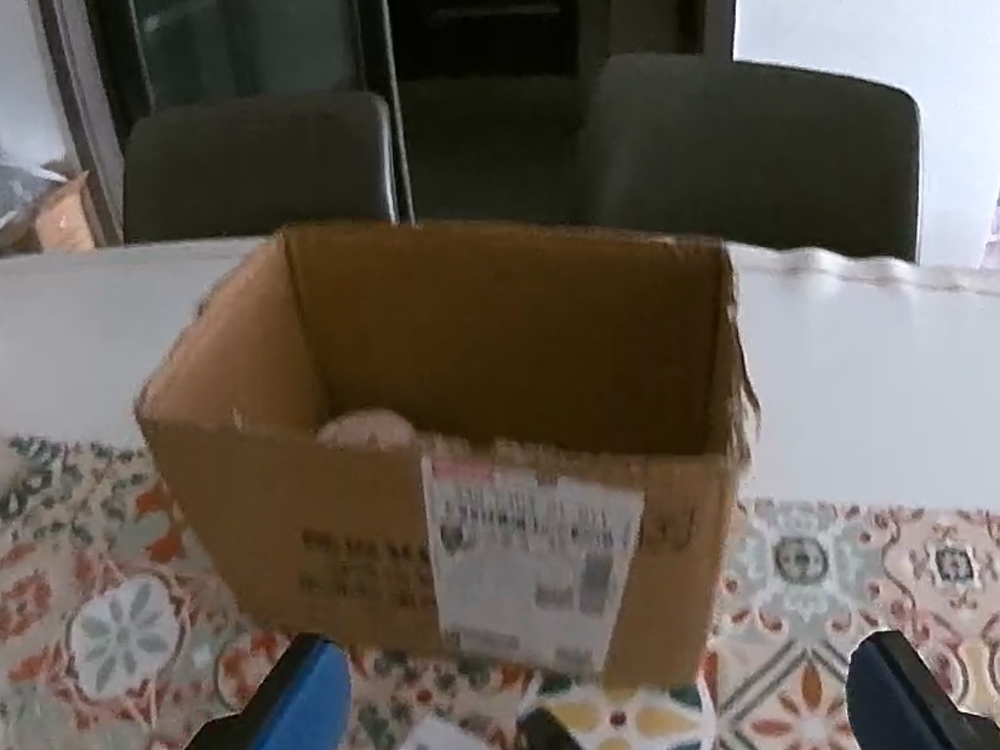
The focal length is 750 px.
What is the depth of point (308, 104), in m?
0.67
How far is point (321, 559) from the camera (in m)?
0.29
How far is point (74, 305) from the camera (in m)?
0.61
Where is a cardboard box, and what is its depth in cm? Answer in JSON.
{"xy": [589, 354], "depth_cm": 38.2}
